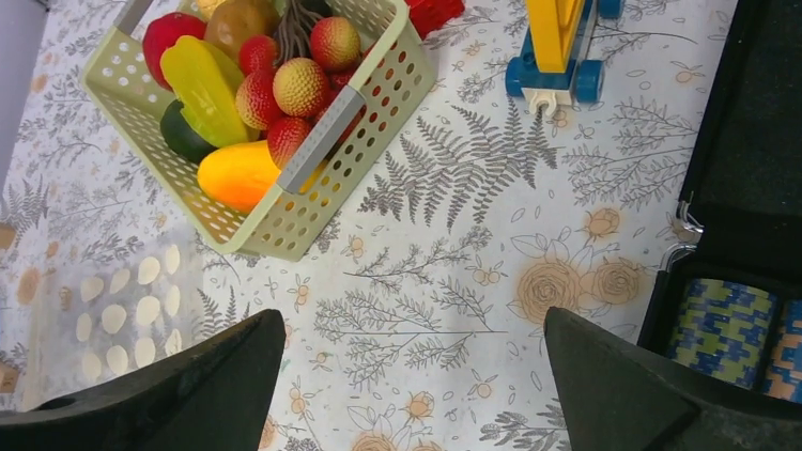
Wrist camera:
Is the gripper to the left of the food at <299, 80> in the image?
no
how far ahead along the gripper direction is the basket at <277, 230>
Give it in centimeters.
15.1 cm
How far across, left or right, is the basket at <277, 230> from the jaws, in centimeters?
10.0 cm left
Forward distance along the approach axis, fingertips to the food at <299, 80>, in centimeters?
19.6 cm
